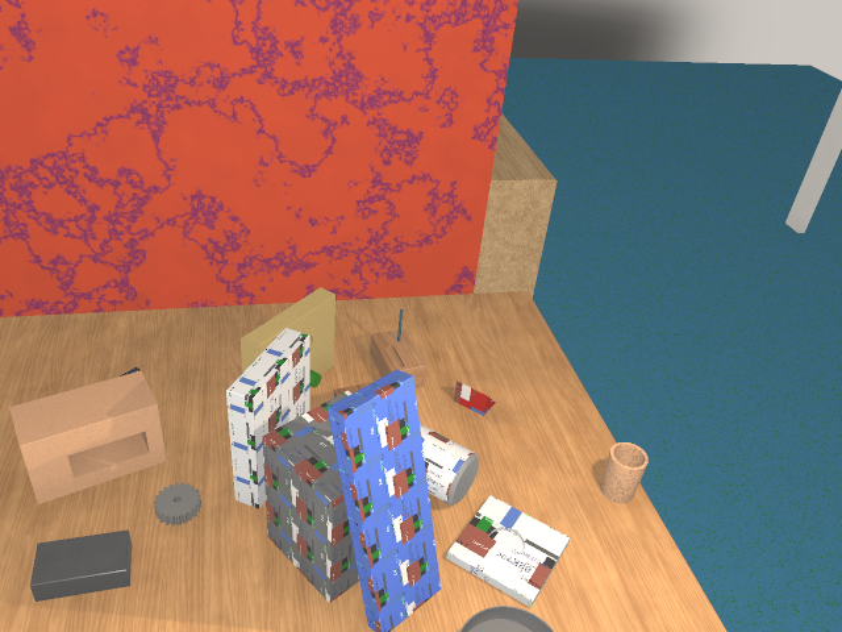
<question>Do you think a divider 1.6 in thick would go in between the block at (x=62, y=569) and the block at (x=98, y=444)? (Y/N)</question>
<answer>Y.</answer>
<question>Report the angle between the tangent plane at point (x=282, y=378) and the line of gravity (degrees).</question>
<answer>1 deg.</answer>
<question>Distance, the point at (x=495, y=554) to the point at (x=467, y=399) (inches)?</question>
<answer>9.7 in.</answer>
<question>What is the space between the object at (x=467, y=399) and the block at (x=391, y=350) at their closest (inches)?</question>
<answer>1.9 in.</answer>
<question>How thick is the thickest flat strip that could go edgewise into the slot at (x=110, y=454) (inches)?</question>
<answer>1.4 in.</answer>
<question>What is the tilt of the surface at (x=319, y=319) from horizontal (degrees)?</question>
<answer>90 deg.</answer>
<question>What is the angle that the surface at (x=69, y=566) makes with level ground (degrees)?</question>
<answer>0 deg.</answer>
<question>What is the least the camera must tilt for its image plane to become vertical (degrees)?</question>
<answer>35 deg.</answer>
